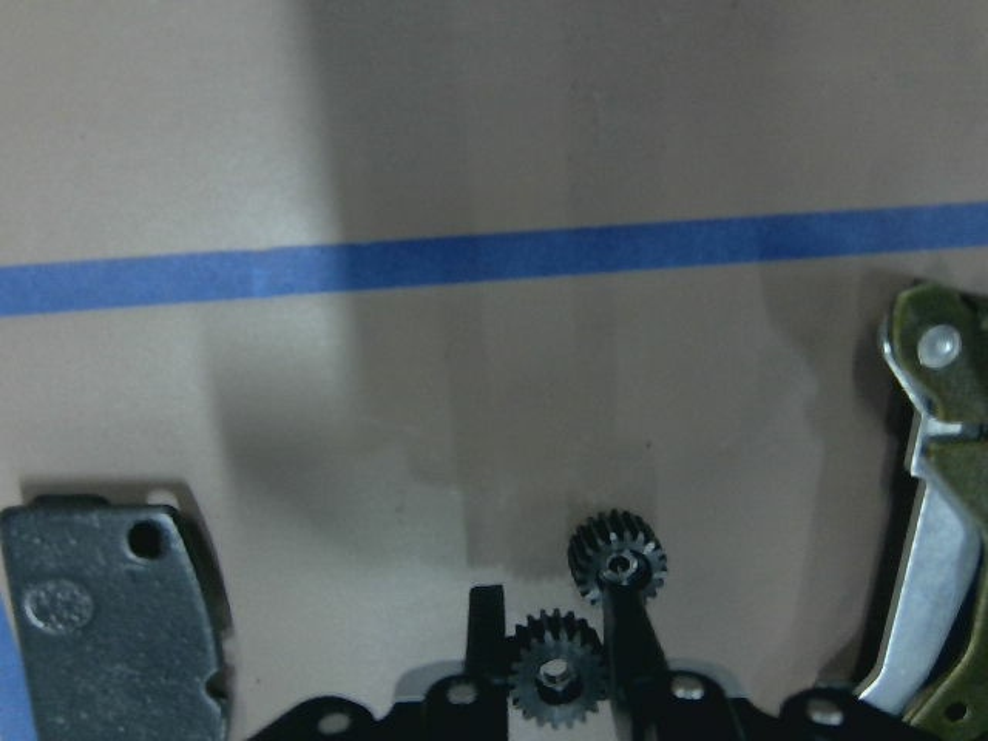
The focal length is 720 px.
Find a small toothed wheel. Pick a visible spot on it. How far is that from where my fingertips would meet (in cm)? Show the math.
Where the fingertips would meet: pixel (553, 630), depth ≈ 16.0 cm
Small toothed wheel: pixel (615, 548), depth ≈ 16.2 cm
Forward = object depth - fingertip depth = 16.2 - 16.0 = 0.2 cm
Right of the fingertips ≈ 1.4 cm
Down from the fingertips ≈ -1.8 cm
Distance = sqrt(forward^2 + right^2 + down^2) = sqrt(0.2^2 + 1.4^2 + (-1.8)^2) = 2.3 cm
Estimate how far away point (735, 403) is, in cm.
16.6
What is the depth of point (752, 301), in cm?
15.9
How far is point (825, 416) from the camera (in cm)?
16.9
